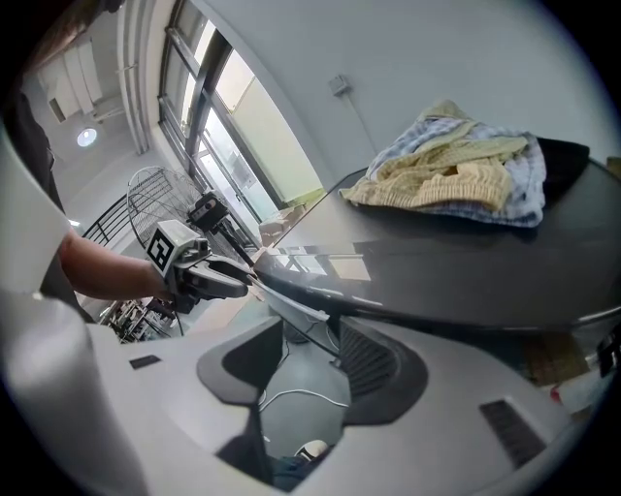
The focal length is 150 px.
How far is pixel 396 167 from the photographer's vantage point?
0.457ft

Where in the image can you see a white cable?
[304,391]

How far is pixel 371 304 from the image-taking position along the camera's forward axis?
9.9 cm

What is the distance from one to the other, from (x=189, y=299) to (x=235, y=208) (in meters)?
2.64

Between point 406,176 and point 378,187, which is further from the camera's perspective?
point 378,187

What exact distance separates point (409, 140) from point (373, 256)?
0.18 metres

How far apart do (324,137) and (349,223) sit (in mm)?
736

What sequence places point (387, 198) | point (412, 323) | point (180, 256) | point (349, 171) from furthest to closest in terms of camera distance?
point (349, 171) → point (180, 256) → point (387, 198) → point (412, 323)

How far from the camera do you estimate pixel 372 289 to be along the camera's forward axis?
3.67 inches

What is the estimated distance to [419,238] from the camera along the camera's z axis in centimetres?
10.2

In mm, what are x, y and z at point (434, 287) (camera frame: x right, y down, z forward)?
(72, 24, 67)

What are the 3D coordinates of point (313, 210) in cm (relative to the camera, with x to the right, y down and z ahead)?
(1.2, -8.5, 34.2)

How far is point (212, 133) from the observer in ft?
5.08

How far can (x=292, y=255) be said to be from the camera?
0.18m

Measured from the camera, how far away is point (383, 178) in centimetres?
15.0

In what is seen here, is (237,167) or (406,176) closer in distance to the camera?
(406,176)

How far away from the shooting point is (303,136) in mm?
715

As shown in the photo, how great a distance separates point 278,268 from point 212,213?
70.4 cm
